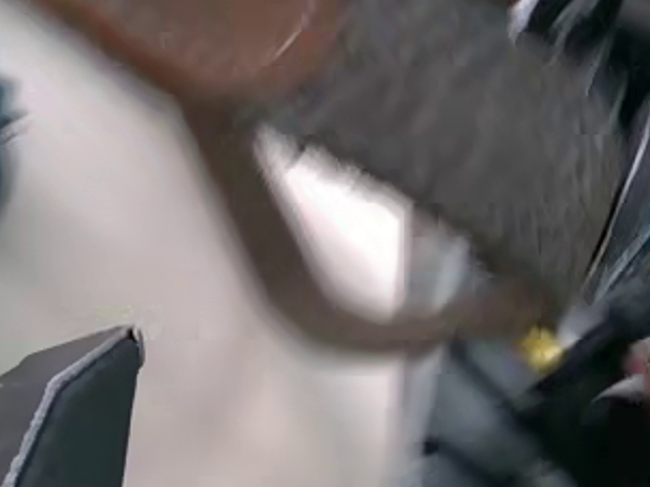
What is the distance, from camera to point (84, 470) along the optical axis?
80mm

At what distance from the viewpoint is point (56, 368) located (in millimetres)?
82

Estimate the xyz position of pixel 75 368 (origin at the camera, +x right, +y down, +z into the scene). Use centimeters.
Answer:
(-2.4, 1.2, 8.2)

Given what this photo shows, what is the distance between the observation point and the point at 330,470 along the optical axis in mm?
280

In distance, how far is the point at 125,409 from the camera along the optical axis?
0.314ft

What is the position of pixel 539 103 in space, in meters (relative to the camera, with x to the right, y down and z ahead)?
(0.039, -0.025, 0.157)

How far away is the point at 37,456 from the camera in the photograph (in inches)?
2.70

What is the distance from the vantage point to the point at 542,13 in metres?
0.19

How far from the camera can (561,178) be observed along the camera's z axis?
0.494 ft

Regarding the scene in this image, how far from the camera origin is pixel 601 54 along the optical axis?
0.18 meters

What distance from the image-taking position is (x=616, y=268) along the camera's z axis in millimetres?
152
